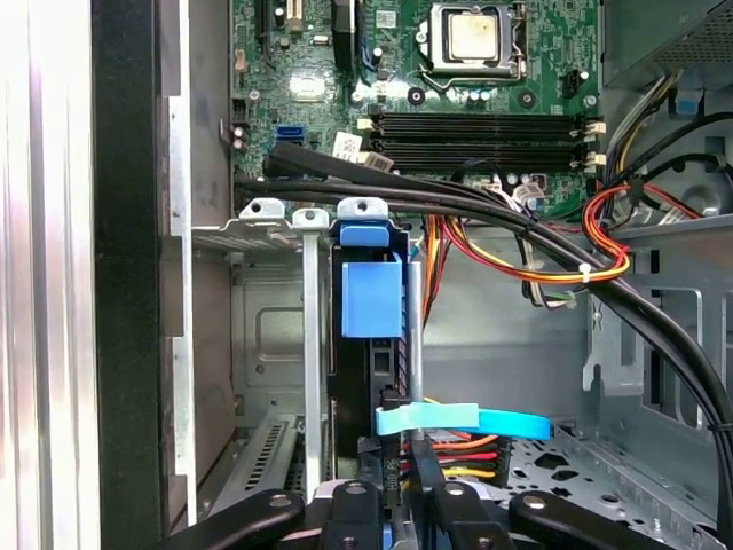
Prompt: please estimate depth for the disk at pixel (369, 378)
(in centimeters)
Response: 16.0

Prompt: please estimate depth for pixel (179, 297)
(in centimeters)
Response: 14.4

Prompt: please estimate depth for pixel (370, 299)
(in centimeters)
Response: 15.5

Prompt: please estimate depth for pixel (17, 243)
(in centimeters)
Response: 30.1

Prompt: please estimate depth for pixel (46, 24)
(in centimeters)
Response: 30.1

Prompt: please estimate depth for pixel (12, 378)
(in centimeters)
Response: 30.2

